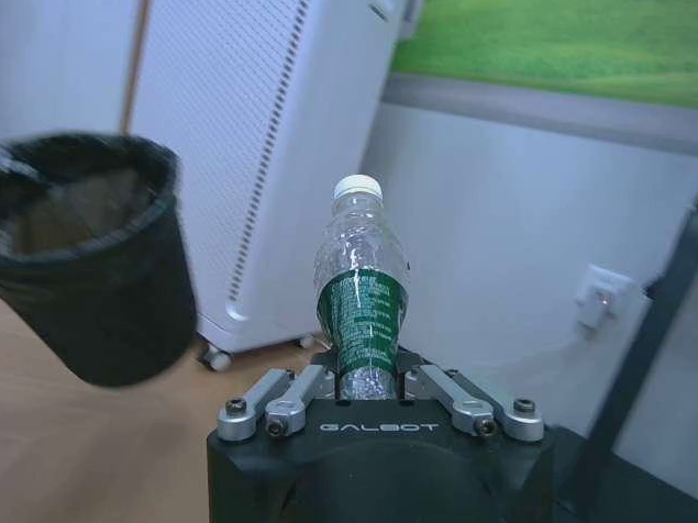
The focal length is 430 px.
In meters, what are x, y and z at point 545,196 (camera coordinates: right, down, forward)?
(0.448, -0.149, 0.982)

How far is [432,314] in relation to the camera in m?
1.147

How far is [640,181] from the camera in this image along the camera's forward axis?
2.880 ft

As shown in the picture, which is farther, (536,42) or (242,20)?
(536,42)

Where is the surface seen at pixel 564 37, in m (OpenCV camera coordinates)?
(0.477, -0.496, 0.953)

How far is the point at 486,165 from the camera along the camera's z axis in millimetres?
1058

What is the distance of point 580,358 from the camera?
3.090 ft

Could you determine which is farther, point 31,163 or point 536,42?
point 536,42

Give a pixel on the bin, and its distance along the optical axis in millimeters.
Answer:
(91, 262), 375 millimeters

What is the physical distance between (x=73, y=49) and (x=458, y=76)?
1.111 meters

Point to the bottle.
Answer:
[362, 304]

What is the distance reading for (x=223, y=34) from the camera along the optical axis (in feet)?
2.885

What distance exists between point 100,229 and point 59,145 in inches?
4.15

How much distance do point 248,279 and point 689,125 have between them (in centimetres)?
91.0

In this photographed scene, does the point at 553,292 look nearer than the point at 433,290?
Yes

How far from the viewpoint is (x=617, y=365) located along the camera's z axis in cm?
89.5

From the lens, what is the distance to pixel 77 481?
1.852 feet

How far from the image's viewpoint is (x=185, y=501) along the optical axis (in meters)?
0.584

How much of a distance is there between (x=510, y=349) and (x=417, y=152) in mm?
563
